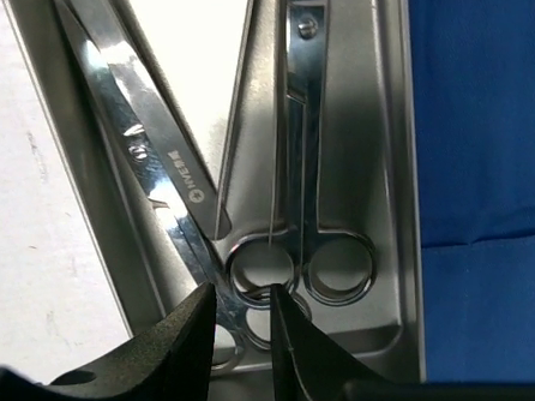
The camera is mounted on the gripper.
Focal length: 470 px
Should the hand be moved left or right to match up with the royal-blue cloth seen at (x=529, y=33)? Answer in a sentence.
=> The royal-blue cloth seen at (x=529, y=33) lies to the gripper's right.
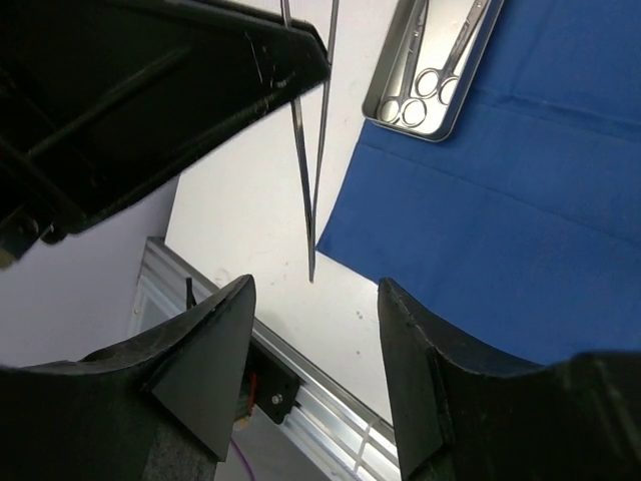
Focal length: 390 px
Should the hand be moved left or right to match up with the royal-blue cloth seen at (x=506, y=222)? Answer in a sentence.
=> The royal-blue cloth seen at (x=506, y=222) lies to the gripper's right.
